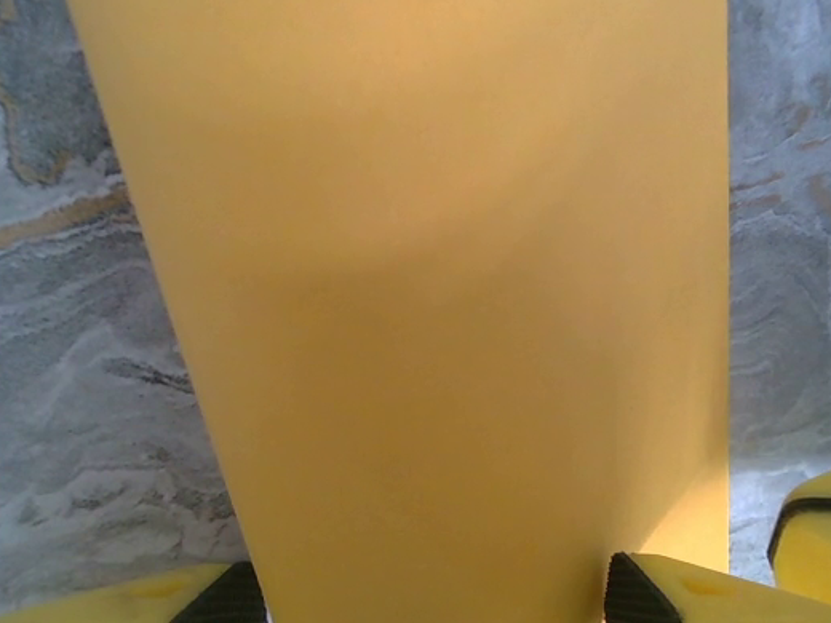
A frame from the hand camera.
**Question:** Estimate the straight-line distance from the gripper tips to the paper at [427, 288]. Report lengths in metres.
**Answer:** approx. 0.045 metres

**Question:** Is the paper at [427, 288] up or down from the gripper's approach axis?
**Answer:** up

